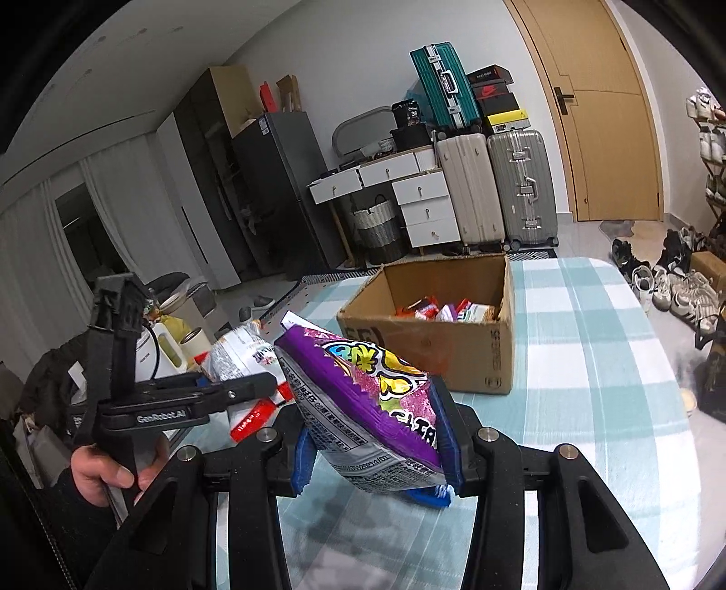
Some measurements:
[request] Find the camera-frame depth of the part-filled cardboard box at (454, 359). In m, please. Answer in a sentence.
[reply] The distance between the lens and the part-filled cardboard box at (454, 359) is 0.267 m.
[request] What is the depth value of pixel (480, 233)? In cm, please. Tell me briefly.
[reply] Looking through the camera, pixel (480, 233) is about 162.6 cm away.
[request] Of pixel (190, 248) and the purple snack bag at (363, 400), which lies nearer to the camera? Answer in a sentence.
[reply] Measured from the camera, the closer of pixel (190, 248) and the purple snack bag at (363, 400) is the purple snack bag at (363, 400).
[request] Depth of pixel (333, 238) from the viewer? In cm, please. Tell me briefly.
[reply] Pixel (333, 238) appears at a camera distance of 220.1 cm.
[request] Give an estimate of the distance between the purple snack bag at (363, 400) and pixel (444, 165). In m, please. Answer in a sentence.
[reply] The purple snack bag at (363, 400) and pixel (444, 165) sit about 1.713 m from each other.
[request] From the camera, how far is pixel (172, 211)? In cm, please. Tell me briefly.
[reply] The camera sees pixel (172, 211) at a depth of 244.0 cm.
